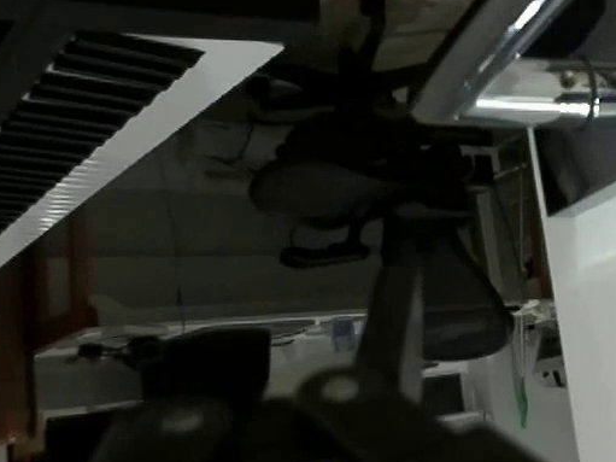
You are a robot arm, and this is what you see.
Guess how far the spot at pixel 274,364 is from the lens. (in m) About 4.261 m from the camera.
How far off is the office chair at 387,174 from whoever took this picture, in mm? Approximately 3069 mm.
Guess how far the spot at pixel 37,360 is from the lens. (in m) About 3.516 m.
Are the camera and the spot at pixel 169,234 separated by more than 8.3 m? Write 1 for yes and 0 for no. 0
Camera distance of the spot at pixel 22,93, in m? It's roughly 0.801 m from the lens.
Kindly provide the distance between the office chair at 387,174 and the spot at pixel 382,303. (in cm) About 294.6 cm.
